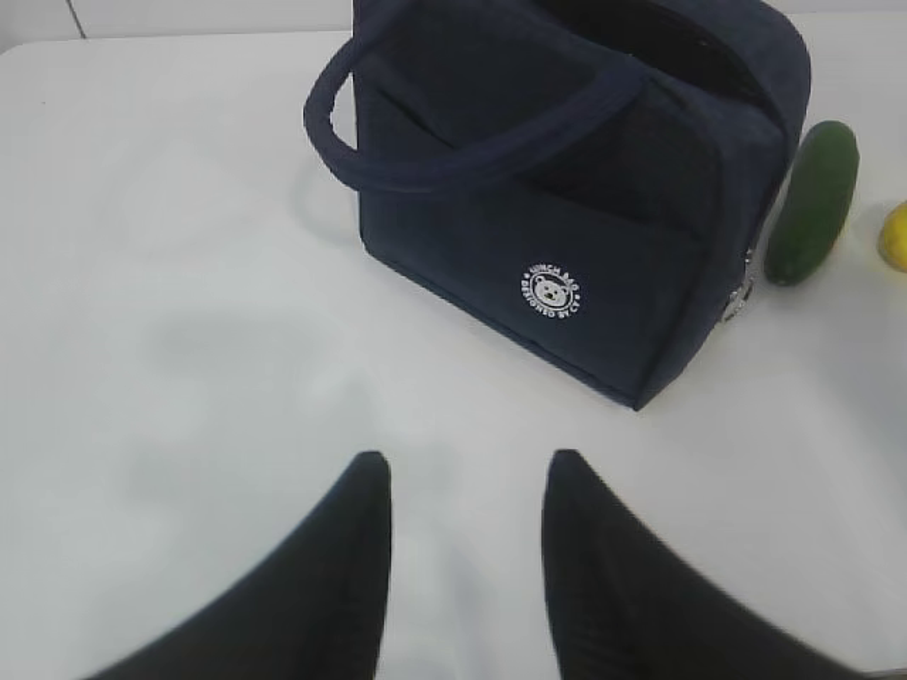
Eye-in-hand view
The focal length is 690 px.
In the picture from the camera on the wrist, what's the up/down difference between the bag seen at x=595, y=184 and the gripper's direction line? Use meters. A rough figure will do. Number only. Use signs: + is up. +0.02
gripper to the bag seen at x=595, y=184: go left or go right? right
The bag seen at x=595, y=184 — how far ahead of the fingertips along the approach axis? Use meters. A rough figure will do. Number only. 0.20
